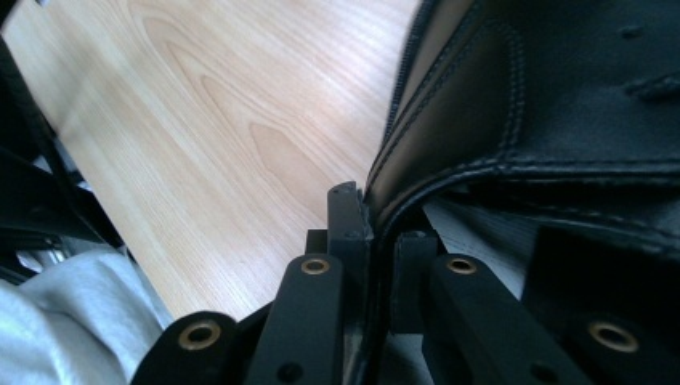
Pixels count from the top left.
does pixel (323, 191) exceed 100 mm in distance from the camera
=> Yes
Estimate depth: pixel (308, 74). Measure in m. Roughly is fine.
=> 0.22 m
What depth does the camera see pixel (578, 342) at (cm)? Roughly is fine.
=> 5 cm
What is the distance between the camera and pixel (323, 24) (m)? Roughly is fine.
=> 0.22 m
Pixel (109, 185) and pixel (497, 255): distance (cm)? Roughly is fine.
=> 27 cm
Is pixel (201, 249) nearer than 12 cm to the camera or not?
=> No
